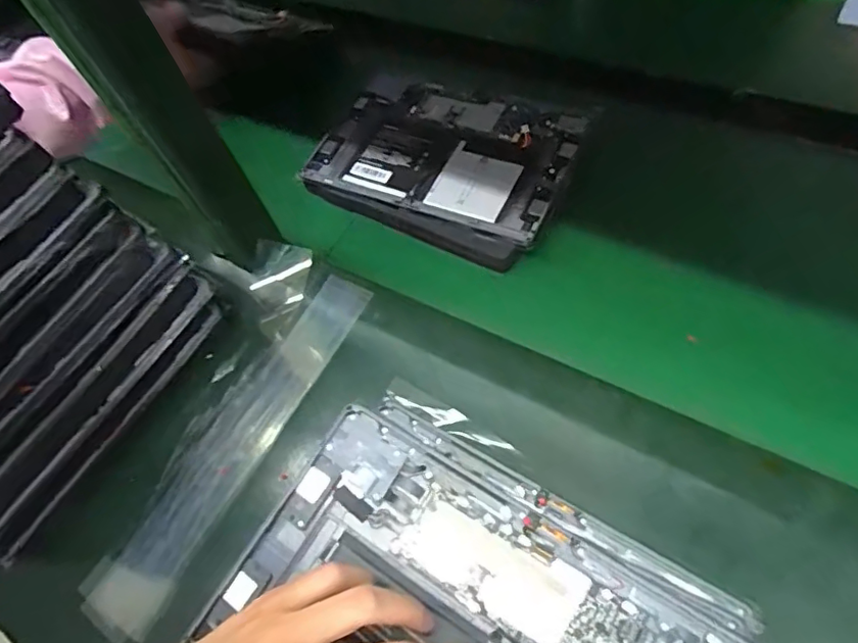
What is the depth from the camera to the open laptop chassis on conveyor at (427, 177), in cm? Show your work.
Edge pixels: (335, 126), (551, 214)
Physical size across the line of sight ≈ 23.0 cm
Size in the image = √((551 - 335)² + (214 - 126)²) = 233 px
Focal length ≈ 580 px
Distance from the camera = focal length × physical size / size in the image = 580 × 23.0 / 233 = 57.3 cm
